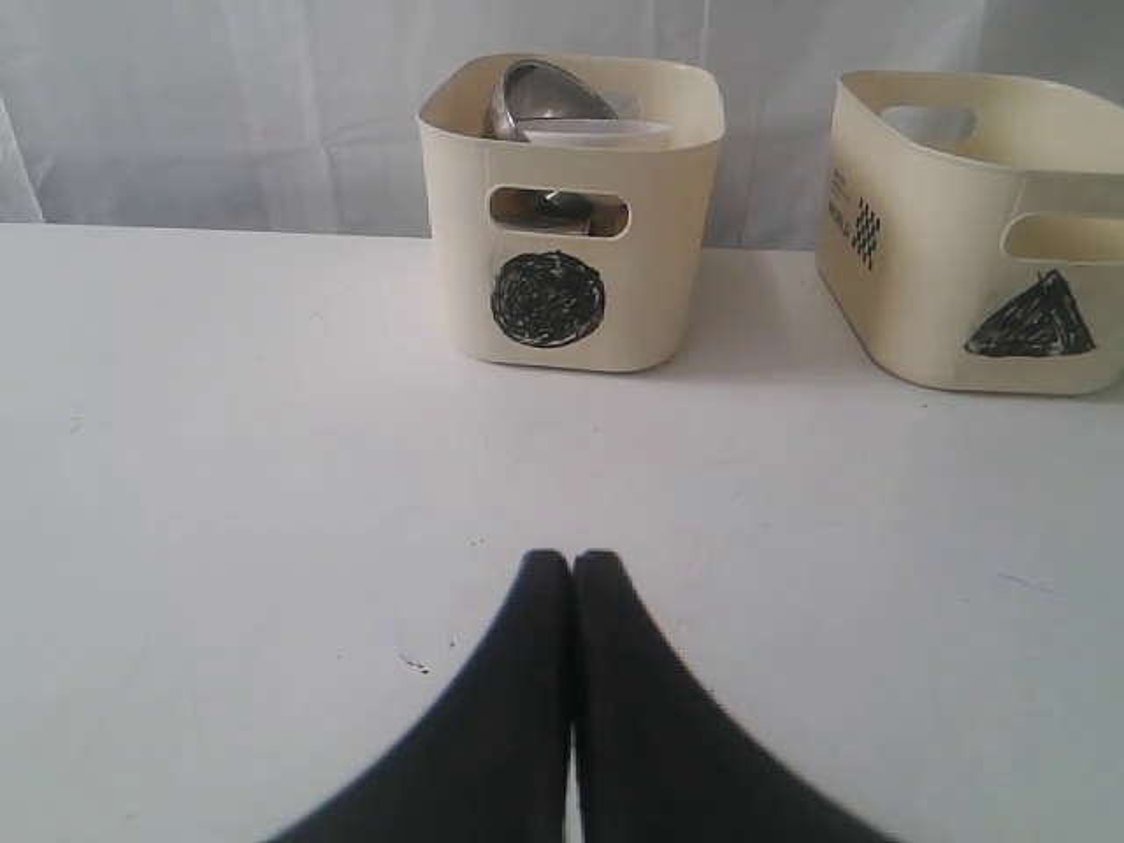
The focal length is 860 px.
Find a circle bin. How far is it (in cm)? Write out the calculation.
Position in the image: (571, 299)
Edges: (428, 202), (705, 220)
Size in the image = √((705 − 428)² + (220 − 202)²) = 278 px
Physical size ≈ 15.8 cm
Depth = focal length × physical size ÷ size in the image = 860 × 15.8 ÷ 278 = 48.9 cm
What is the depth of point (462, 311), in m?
0.526
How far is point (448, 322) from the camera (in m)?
0.544
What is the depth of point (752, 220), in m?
0.785
